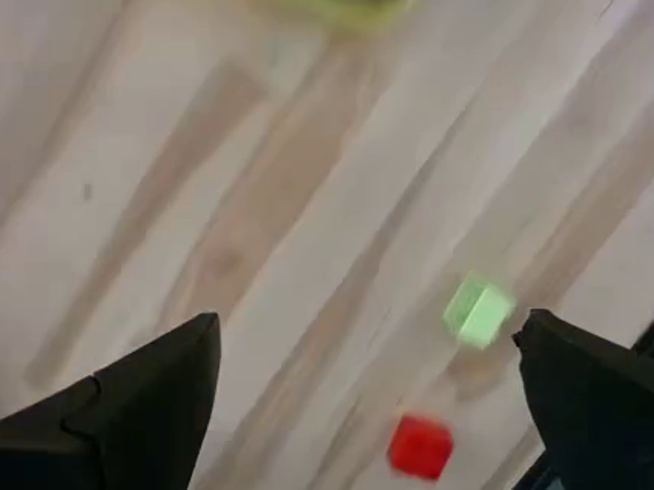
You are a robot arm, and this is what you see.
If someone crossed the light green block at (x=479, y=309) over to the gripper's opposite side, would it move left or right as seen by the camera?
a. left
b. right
a. left
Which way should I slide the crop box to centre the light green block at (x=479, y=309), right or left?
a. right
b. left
a. right
